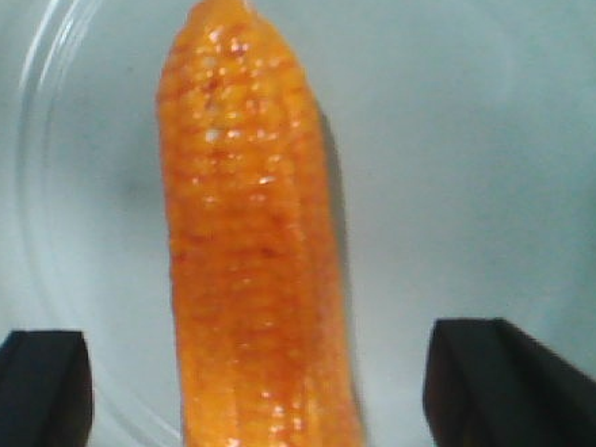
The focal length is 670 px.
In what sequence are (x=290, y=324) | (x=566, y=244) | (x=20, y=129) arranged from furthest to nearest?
(x=20, y=129) > (x=566, y=244) > (x=290, y=324)

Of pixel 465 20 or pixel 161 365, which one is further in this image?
pixel 161 365

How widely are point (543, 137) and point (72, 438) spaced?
0.12m

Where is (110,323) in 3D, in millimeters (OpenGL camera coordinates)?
(-54, -29, -189)

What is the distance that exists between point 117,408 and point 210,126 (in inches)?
3.75

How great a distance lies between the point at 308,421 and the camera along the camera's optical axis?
0.14 meters

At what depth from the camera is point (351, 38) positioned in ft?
0.54

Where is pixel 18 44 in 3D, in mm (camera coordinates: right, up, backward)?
(-75, 48, -173)

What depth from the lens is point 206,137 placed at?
0.450 ft

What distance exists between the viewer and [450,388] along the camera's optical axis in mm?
108

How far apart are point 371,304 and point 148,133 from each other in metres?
0.07

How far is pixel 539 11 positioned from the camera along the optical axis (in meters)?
0.15

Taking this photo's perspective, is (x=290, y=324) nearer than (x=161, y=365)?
Yes

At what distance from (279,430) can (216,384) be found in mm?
16

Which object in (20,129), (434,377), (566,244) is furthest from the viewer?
(20,129)

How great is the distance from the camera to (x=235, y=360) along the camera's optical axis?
14.1cm

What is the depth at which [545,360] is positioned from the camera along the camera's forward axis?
0.332 feet

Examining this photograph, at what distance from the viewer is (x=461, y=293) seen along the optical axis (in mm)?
167

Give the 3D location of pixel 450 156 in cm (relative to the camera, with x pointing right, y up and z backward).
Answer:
(3.6, 1.6, -16.3)

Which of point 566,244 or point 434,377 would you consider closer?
point 434,377

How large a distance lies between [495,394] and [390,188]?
7.7cm

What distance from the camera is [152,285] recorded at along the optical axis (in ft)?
0.61
